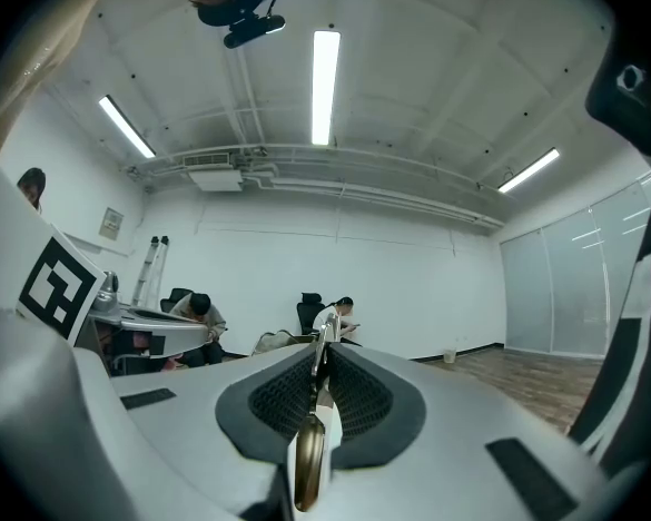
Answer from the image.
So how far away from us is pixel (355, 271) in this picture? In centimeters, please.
Around 268.8 centimeters.
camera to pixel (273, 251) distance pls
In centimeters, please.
261.8 centimeters, roughly.
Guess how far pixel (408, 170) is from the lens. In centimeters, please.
It's about 256.2 centimeters away.
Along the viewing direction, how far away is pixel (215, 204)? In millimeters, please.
The depth is 2677 millimeters.
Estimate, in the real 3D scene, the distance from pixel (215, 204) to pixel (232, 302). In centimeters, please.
Around 179.7 centimeters, point to point.
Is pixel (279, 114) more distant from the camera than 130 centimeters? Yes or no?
Yes.
